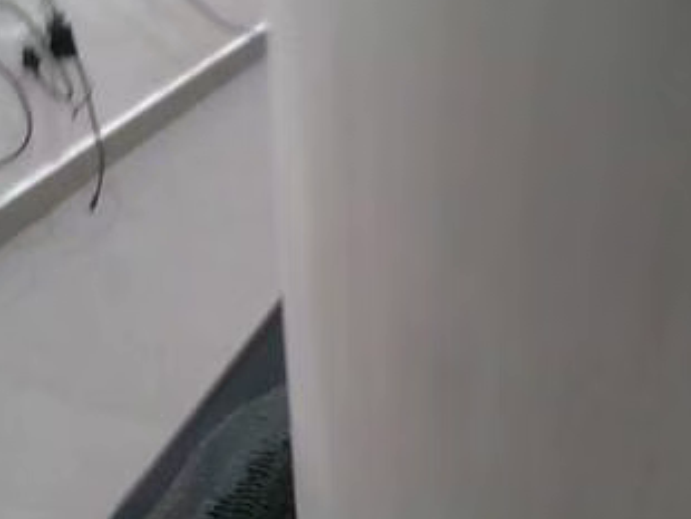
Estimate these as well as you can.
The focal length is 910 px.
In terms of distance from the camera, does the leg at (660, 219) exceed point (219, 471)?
No
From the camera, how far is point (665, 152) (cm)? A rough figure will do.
It's about 5 centimeters away.
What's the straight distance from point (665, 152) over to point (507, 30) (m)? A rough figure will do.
Around 0.01 meters.
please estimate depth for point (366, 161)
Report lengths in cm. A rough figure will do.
About 6 centimeters from the camera.
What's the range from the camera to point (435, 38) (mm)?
54 millimeters from the camera.
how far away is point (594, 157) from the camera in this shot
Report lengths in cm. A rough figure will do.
Depth: 5 centimeters.
